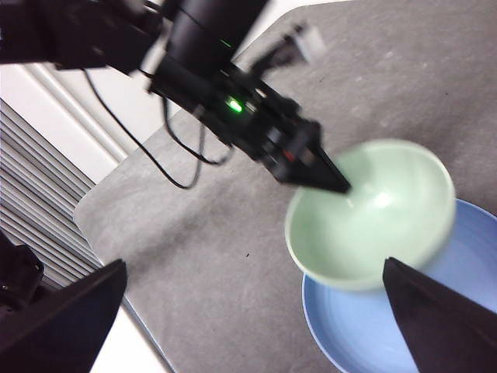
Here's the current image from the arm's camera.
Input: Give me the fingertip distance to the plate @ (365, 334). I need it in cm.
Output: 24.9 centimetres.
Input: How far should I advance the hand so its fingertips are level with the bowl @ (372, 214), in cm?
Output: 18.6 centimetres.
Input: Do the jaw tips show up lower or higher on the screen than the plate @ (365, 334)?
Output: Higher.
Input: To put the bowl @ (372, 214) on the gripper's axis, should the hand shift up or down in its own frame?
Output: Down.
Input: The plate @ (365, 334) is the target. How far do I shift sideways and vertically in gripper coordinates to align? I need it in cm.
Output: Right: 10.1 centimetres; down: 17.3 centimetres.
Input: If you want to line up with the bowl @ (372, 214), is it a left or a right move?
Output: Right.
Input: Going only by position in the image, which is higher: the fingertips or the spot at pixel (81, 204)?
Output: The spot at pixel (81, 204).
